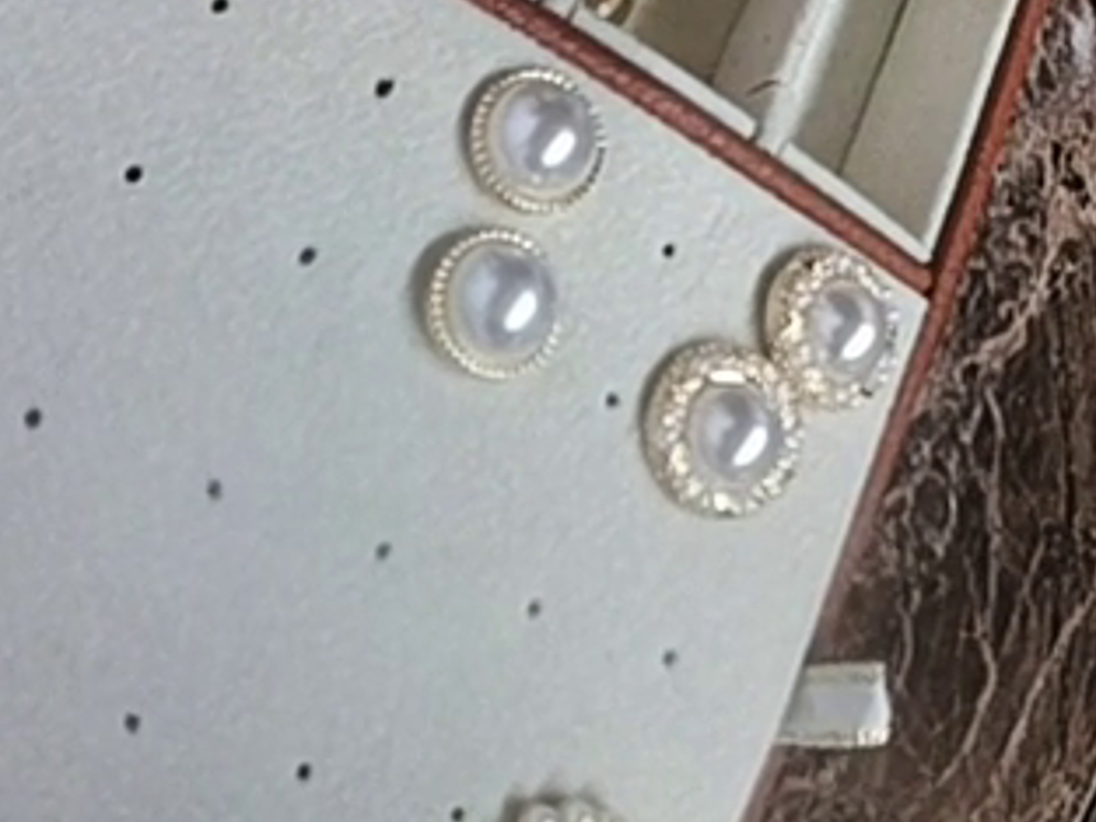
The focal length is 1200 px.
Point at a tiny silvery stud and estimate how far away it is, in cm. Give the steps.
Position in the image: (533, 127)
Endpoints: (467, 139), (600, 139)
Size in the image = 600 − 467 = 133 px
True size ≈ 1.0 cm
Distance = focal length × true size / size in the image = 1200 × 1.0 / 133 = 9.0 cm
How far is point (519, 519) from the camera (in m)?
0.098
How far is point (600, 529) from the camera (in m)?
0.102
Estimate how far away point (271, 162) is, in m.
0.083
